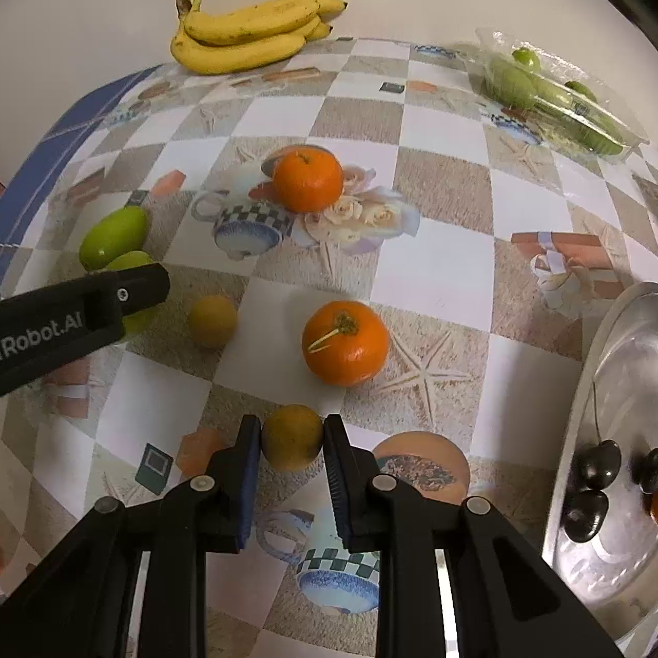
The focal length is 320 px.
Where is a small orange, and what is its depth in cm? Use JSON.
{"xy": [345, 341], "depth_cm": 11.7}
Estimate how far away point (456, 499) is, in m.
0.118
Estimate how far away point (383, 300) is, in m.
0.152
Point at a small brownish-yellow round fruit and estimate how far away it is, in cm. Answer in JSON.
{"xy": [293, 429], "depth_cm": 11.2}
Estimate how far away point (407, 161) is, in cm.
17.1
